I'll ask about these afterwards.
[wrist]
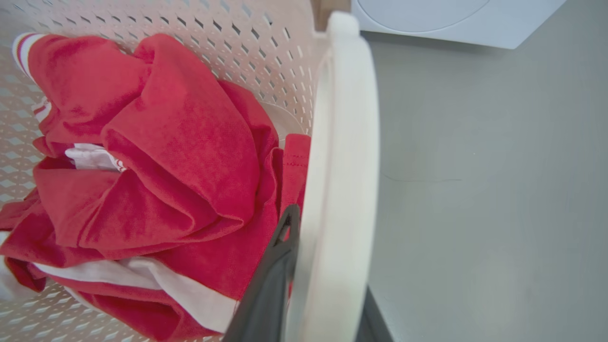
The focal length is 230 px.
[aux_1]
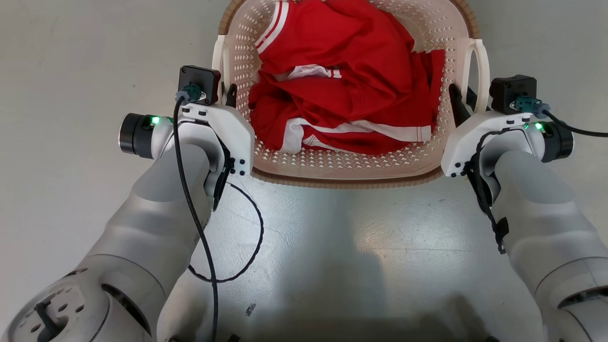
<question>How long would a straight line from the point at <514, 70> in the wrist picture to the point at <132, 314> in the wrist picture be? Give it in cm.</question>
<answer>36.8</answer>
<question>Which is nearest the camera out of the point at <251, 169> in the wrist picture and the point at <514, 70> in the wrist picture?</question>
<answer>point at <251, 169> in the wrist picture</answer>
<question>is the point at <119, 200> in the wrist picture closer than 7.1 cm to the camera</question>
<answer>Nope</answer>
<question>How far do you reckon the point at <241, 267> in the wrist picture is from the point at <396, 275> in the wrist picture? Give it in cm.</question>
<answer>13.9</answer>
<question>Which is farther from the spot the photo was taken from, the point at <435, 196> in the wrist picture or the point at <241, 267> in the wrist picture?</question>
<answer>point at <435, 196> in the wrist picture</answer>
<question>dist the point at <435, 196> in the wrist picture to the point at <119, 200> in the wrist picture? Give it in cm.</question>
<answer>23.8</answer>
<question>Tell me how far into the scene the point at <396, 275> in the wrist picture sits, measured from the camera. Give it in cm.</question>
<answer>20.7</answer>
